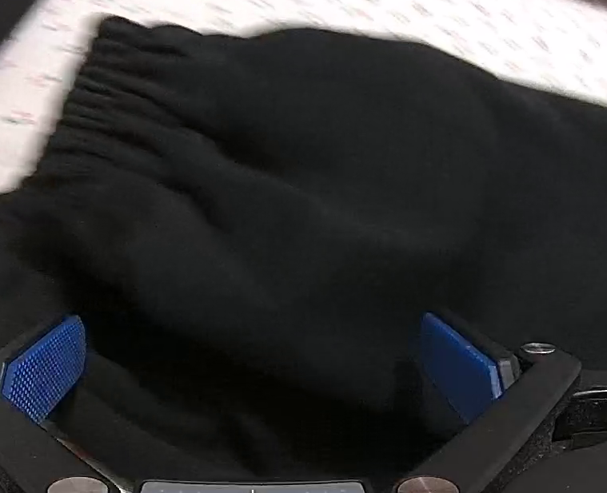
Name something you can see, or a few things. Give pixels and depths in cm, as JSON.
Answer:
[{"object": "gathered waistband", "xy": [111, 109], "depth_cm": 16.8}]

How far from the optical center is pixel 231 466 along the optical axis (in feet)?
0.44

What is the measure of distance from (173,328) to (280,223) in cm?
3.8

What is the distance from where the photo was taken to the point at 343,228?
15.1 cm

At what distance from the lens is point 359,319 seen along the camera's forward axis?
14.3 cm

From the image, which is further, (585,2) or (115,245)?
(585,2)

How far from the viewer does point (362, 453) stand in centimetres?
13.9

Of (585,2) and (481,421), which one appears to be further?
(585,2)

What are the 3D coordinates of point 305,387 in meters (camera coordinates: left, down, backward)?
(-0.001, 0.032, -0.134)

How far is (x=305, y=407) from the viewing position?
0.14 meters

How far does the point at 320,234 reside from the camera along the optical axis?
0.487 ft

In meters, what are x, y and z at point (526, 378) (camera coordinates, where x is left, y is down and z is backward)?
(-0.035, 0.022, -0.088)

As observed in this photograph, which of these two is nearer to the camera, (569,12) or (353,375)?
(353,375)

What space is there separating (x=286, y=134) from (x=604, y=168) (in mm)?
145

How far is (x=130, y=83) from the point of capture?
181 mm

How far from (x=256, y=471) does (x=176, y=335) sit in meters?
0.04

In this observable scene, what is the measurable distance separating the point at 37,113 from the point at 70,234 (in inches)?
5.97

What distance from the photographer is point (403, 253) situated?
5.99 inches
